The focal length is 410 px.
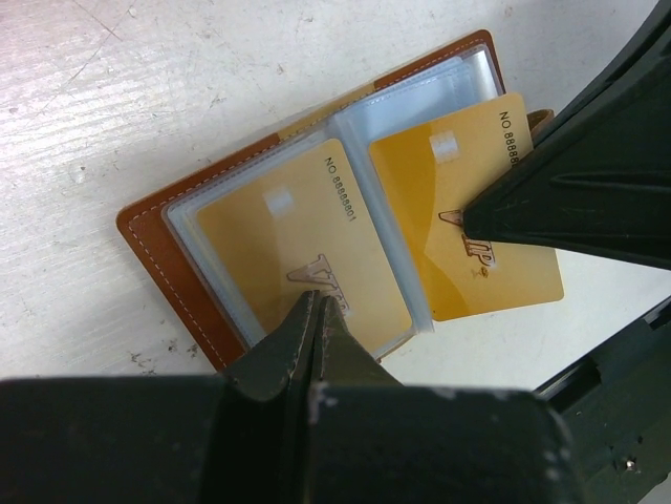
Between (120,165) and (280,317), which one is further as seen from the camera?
(280,317)

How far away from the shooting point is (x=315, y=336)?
0.102m

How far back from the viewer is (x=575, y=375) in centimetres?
25.9

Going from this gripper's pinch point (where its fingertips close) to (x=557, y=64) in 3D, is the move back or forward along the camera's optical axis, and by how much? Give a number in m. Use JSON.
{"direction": "forward", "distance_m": 0.039}

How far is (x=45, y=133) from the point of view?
0.116m

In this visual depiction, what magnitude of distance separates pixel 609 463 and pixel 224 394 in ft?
1.115

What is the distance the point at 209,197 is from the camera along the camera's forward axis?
0.428 feet

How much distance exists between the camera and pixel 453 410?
0.105 ft

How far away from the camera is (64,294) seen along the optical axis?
0.415ft

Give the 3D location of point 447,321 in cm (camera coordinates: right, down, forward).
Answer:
(5.4, 3.1, 19.4)

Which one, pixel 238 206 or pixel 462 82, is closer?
pixel 238 206

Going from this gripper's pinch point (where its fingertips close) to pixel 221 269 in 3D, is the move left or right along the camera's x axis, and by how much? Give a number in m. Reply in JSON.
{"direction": "left", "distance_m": 0.032}

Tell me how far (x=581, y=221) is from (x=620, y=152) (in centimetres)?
2.4

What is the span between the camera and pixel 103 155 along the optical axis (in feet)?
0.404

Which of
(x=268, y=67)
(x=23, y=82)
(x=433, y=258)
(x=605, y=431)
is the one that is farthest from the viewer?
(x=605, y=431)

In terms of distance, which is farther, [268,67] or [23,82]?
[268,67]

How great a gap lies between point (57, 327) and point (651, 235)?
0.186 m

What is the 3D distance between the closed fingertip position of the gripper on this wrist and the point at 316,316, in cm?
3.1

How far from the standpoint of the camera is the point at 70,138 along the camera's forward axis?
0.390 ft

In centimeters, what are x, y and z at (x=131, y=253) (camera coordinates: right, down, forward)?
(-6.5, -0.1, 13.2)

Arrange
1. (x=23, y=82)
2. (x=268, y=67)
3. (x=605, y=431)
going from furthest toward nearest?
(x=605, y=431), (x=268, y=67), (x=23, y=82)

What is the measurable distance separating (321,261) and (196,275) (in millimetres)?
43

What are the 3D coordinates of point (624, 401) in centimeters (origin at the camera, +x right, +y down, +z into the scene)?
(19.7, 9.8, 27.5)

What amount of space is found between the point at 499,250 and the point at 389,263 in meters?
0.042

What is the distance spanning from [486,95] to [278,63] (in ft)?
0.266

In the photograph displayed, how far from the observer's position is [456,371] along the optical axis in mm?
203

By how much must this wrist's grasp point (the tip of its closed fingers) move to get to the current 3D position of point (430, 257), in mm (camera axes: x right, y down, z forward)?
(44, -17, 16)
